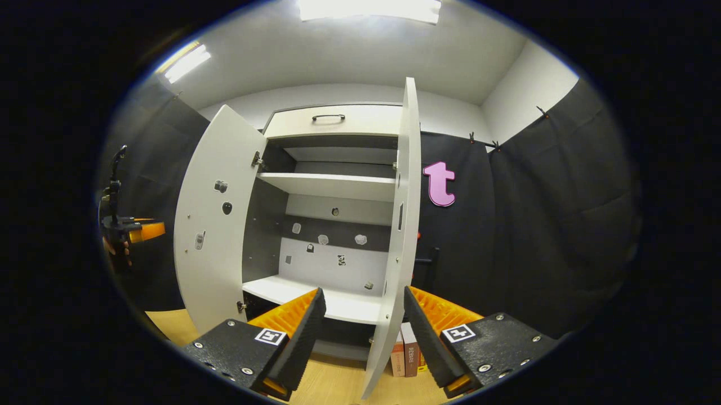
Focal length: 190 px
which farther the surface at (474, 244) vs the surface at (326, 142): the surface at (474, 244)
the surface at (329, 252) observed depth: 61.6 centimetres
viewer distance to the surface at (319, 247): 61.7 centimetres
